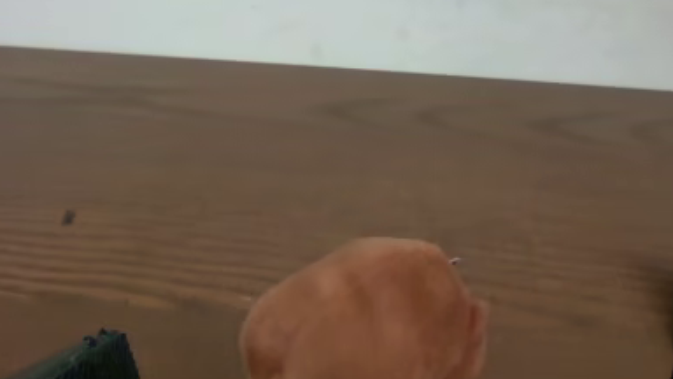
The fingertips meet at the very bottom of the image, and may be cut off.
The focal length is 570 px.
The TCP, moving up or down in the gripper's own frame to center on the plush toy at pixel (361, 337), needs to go 8.1 centimeters down.
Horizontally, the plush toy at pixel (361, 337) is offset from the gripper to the left.
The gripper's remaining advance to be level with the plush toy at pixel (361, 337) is 9.2 centimeters.
